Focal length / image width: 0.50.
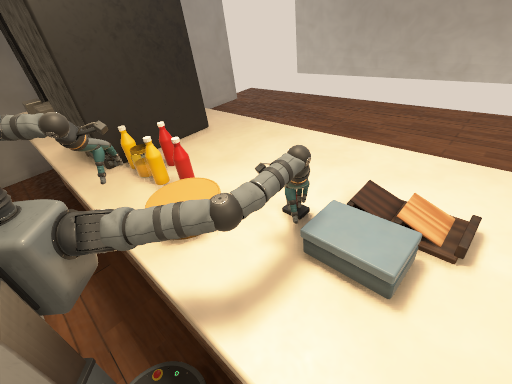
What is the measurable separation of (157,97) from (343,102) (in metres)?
4.053

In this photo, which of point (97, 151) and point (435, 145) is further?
point (435, 145)

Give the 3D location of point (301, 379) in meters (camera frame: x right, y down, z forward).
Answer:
(0.088, 0.364, 0.518)

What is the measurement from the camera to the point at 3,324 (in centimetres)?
48.1

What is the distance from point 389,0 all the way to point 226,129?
5.455 meters

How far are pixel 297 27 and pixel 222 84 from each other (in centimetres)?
282.3

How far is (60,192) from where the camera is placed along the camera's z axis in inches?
128.14

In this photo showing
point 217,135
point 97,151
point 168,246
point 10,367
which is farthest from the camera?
point 217,135

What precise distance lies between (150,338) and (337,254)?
4.727 feet

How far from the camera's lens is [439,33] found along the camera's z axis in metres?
4.826

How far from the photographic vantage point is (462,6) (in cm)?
445.8

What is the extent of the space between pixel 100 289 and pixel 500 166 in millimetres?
3691

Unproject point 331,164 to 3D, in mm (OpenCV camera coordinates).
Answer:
(334, -122, 1181)

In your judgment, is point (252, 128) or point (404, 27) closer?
point (252, 128)

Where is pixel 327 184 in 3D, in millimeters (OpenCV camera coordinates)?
(283, -30, 1056)

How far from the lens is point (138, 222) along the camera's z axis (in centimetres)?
53.7

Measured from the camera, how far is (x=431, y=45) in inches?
196.33

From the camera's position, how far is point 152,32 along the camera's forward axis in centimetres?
134.2

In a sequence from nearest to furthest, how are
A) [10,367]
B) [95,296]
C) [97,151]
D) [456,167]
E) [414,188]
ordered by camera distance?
[10,367] < [97,151] < [414,188] < [456,167] < [95,296]

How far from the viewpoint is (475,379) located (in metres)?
0.485

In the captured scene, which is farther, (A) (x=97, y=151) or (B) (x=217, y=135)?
(B) (x=217, y=135)

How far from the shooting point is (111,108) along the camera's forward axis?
132.0cm

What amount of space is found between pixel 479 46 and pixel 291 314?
6064 mm
